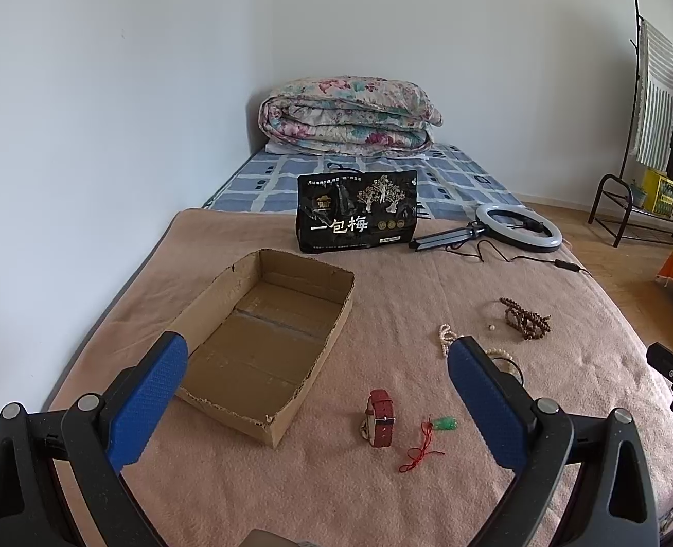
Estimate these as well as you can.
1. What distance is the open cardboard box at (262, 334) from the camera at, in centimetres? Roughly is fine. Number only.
42
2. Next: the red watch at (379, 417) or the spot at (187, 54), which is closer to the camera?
red watch at (379, 417)
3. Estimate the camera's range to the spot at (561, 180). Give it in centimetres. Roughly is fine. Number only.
172
